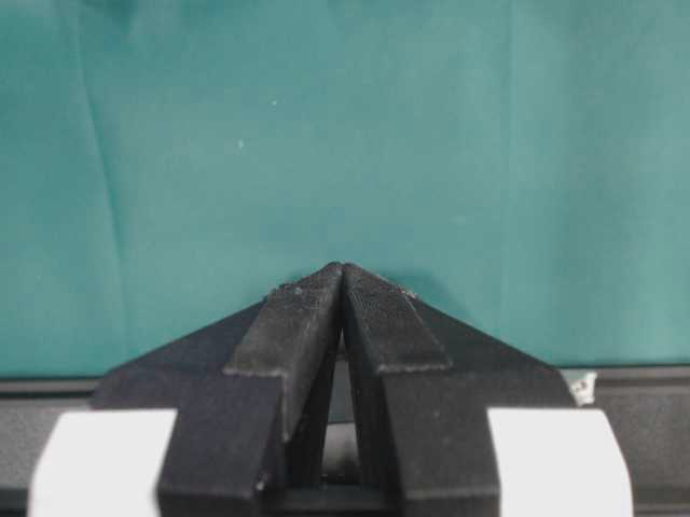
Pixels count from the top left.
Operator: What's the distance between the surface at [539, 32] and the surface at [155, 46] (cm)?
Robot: 20.4 centimetres
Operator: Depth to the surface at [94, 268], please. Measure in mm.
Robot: 405 millimetres
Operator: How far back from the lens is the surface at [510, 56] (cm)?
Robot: 36.4 centimetres
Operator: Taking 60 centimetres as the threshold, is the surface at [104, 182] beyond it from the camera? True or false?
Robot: false
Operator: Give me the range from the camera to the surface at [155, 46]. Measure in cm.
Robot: 36.7 centimetres
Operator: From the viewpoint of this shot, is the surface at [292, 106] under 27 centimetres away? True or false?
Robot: false
